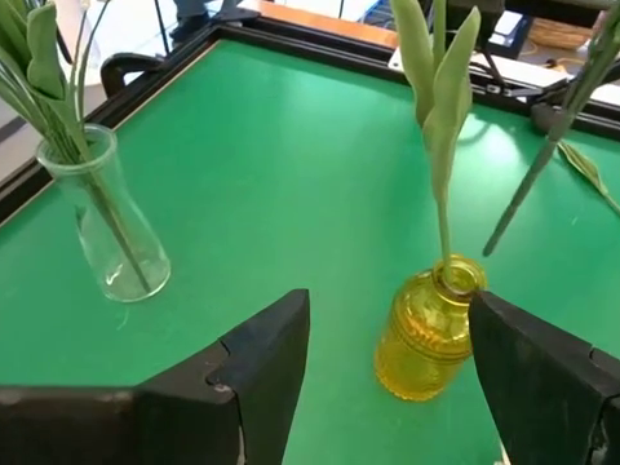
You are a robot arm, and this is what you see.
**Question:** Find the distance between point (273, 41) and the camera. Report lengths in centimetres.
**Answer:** 66.1 cm

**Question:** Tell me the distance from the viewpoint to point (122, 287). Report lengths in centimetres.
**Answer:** 35.6 cm

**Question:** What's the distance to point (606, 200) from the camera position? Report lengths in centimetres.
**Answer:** 48.4 cm

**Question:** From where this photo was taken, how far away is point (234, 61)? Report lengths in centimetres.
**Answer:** 63.9 cm

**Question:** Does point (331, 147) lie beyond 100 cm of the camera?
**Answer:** no

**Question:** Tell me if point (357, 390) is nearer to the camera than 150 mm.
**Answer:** no

